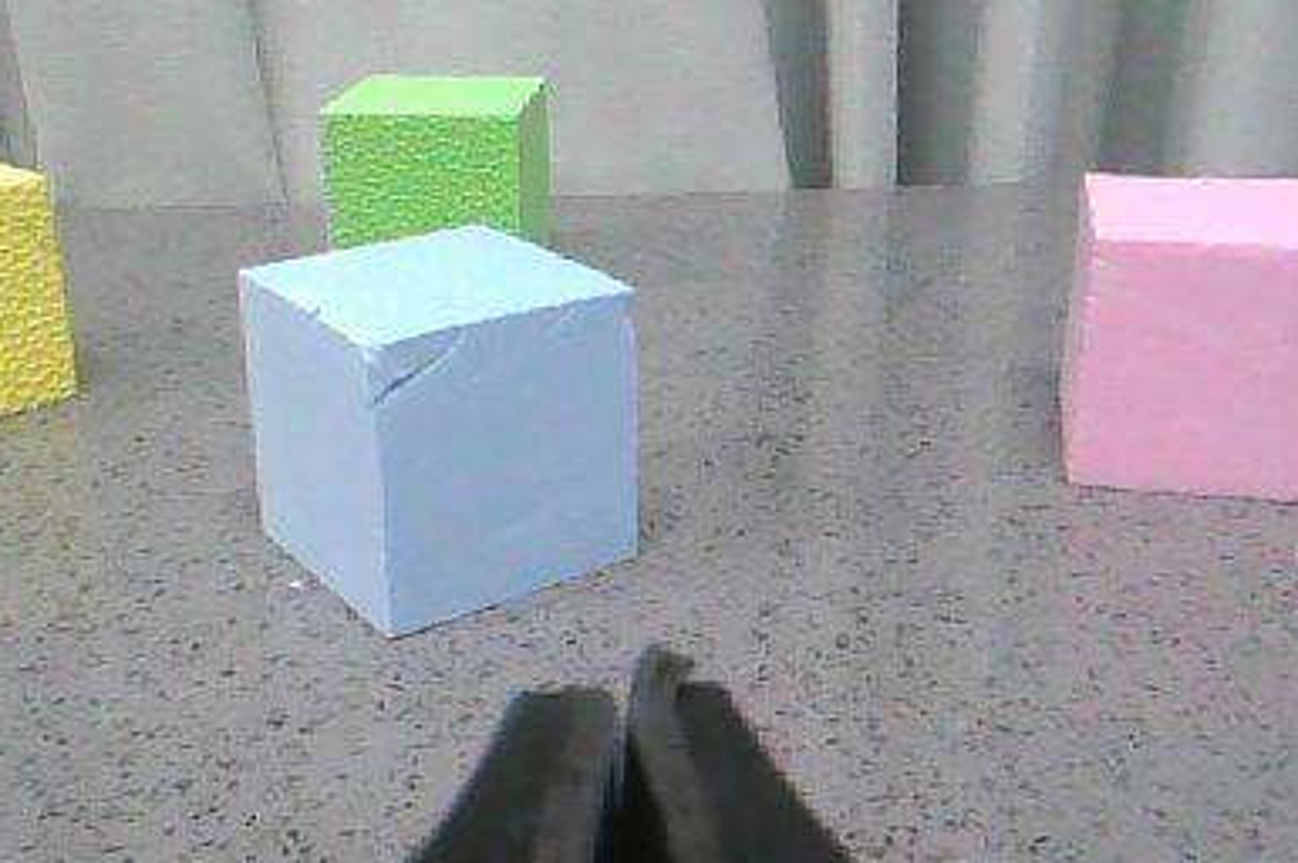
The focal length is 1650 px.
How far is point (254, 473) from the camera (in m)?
0.395
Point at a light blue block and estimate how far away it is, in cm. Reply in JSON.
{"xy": [446, 375], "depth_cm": 30.9}
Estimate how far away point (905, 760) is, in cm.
27.9
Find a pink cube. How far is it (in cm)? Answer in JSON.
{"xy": [1232, 298], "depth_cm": 35.8}
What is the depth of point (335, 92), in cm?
62.9
